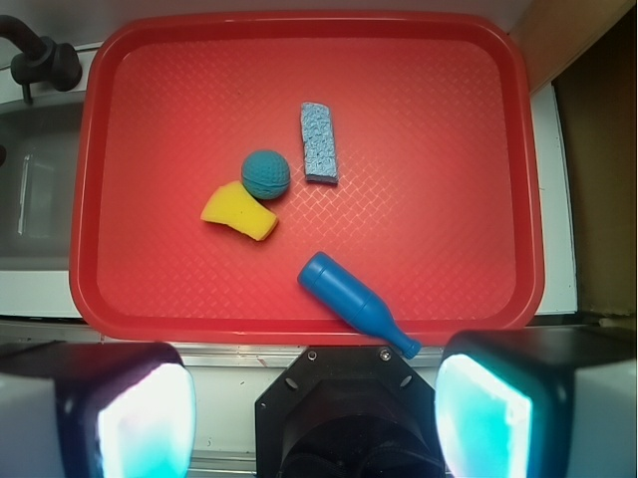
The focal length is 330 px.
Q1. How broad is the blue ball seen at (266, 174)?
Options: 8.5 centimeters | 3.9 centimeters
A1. 3.9 centimeters

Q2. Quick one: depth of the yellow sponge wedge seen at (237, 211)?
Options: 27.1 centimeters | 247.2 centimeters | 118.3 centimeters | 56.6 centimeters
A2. 27.1 centimeters

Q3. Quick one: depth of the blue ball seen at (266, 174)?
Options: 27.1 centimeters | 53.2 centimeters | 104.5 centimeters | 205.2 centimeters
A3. 27.1 centimeters

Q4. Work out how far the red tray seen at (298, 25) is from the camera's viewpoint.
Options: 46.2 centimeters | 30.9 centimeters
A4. 30.9 centimeters

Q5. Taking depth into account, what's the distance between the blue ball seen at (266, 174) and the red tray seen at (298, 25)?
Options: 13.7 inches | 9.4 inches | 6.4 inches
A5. 6.4 inches

